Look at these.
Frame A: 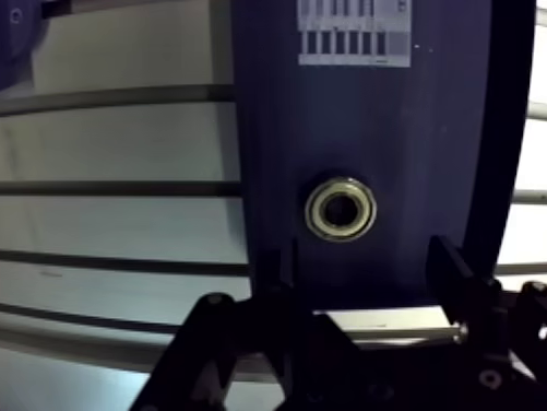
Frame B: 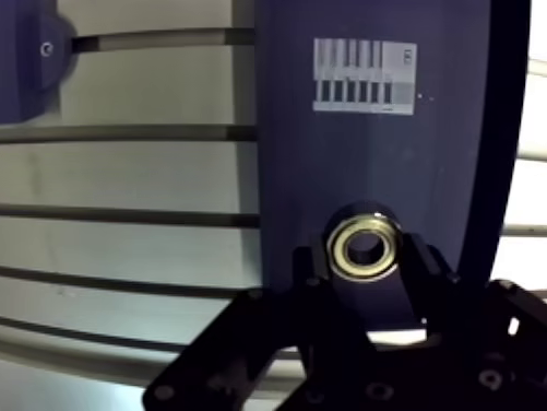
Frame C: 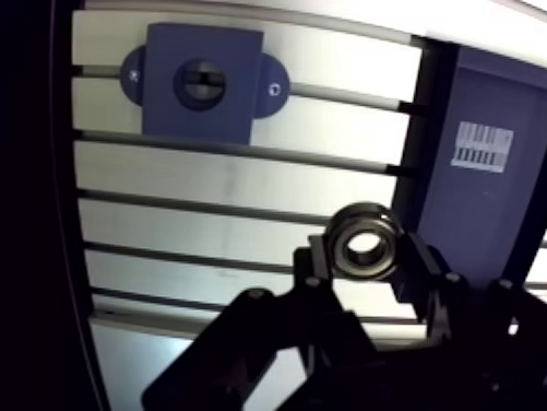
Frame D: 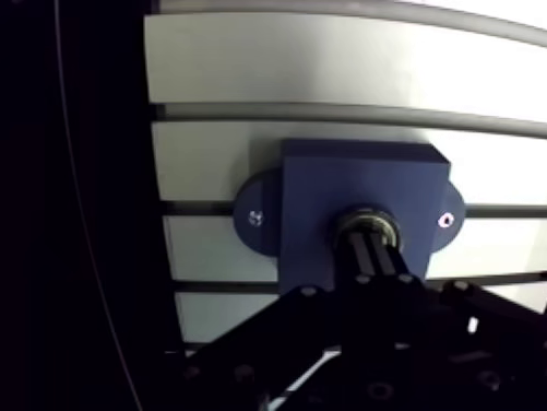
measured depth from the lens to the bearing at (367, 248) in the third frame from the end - 18.0 cm
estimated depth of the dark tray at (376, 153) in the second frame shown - 20.8 cm
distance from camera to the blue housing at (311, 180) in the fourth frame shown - 17.7 cm
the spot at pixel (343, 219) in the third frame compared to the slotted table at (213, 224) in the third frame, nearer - the spot at pixel (343, 219) in the third frame
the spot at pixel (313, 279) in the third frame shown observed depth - 13.6 cm
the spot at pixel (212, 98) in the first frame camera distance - 19.7 cm
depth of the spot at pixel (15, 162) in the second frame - 22.6 cm
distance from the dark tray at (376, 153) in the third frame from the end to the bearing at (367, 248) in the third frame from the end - 5.4 cm
